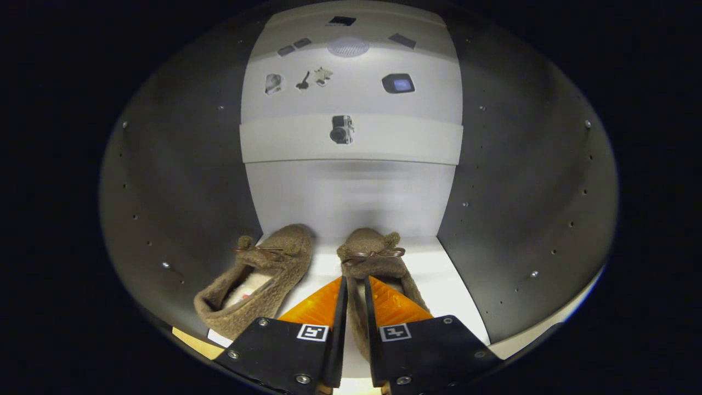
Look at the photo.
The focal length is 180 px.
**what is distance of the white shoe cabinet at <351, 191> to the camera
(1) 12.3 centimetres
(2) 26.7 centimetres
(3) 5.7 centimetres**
(2) 26.7 centimetres

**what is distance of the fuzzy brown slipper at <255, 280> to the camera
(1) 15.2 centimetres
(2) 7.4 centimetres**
(1) 15.2 centimetres

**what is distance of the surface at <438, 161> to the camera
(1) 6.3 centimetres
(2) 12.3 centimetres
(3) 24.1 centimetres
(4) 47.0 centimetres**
(3) 24.1 centimetres

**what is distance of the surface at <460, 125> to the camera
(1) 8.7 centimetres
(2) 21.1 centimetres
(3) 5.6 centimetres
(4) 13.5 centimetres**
(2) 21.1 centimetres

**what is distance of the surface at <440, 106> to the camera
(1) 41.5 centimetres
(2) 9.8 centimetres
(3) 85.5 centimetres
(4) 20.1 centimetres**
(4) 20.1 centimetres

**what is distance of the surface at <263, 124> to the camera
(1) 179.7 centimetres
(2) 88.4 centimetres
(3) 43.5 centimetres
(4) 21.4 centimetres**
(4) 21.4 centimetres

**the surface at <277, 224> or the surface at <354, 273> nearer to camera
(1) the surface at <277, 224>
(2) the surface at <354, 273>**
(2) the surface at <354, 273>

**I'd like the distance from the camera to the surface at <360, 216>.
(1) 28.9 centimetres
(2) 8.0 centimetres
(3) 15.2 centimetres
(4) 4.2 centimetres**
(1) 28.9 centimetres

